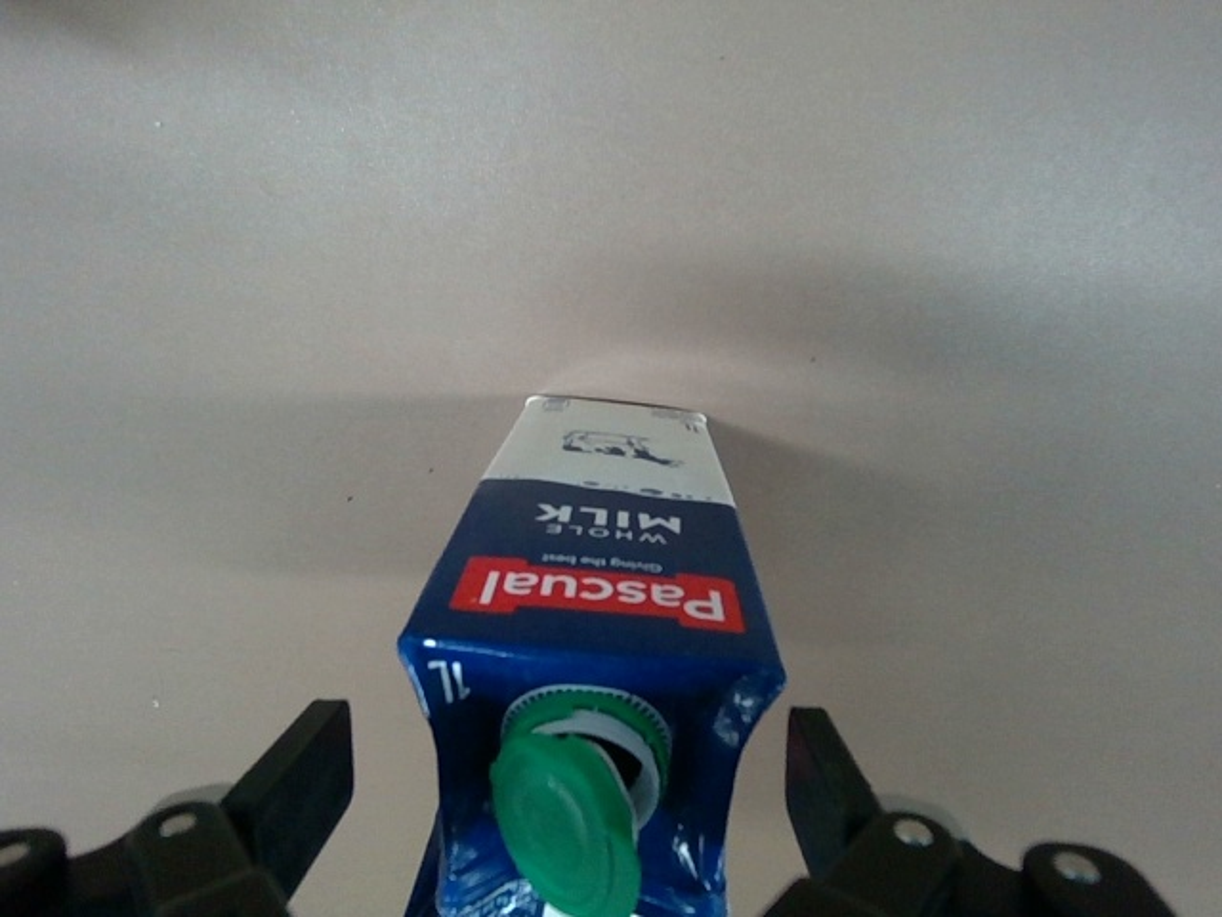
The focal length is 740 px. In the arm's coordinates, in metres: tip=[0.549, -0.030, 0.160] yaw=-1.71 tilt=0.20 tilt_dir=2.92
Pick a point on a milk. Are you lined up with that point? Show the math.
Milk: at (608, 572)
Where the gripper would land: (570, 746)
Error right in the image ≈ 0.010 m
Error up in the image ≈ 0.039 m
Image right, in the arm's axes = (cos(yaw), sin(yaw)) = (cos(-1.71), sin(-1.71)) = (-0.139, -0.990)
Image up, in the arm's axes = (-sin(yaw), cos(yaw)) = (0.990, -0.139)
Move = error right × image right + error up × image up = 0.010 × (-0.139, -0.990) + 0.039 × (0.990, -0.139) = (0.037, -0.015) m
Goal = tip + move = (0.549, -0.030) + (0.037, -0.015) = (0.586, -0.045) m
Length of the move = √(0.037² + (-0.015)²) = 0.040 m
Lined up (within 0.02 m)? 0.040 ≥ 0.02, so no
